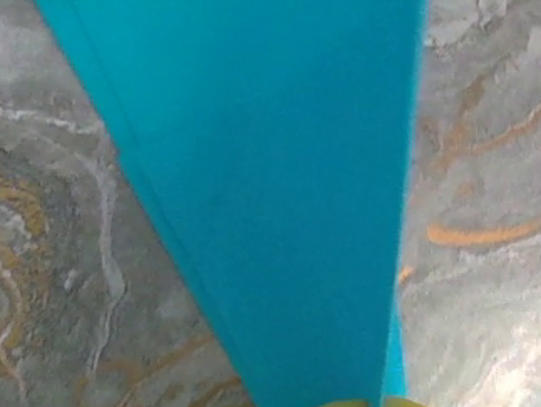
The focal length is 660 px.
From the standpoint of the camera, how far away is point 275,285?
0.101m

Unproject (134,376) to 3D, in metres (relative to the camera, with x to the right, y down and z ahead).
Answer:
(-0.019, 0.025, 0.099)

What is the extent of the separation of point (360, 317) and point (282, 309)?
12 millimetres

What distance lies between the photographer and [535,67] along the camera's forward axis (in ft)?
0.374

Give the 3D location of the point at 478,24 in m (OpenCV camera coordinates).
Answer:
(0.037, -0.032, 0.113)

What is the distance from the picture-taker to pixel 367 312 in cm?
10.0

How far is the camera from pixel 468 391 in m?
0.107

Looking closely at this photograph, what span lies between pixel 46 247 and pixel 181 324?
0.022 m

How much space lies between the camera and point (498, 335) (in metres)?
0.108

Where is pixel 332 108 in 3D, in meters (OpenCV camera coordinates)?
(0.010, -0.015, 0.105)

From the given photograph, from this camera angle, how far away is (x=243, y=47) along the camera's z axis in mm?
104

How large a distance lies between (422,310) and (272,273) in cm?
2.6

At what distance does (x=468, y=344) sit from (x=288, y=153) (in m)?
0.044

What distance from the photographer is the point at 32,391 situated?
0.096 metres

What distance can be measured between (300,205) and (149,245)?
23 millimetres

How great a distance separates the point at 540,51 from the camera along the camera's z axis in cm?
11.5

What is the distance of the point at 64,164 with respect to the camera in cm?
10.0
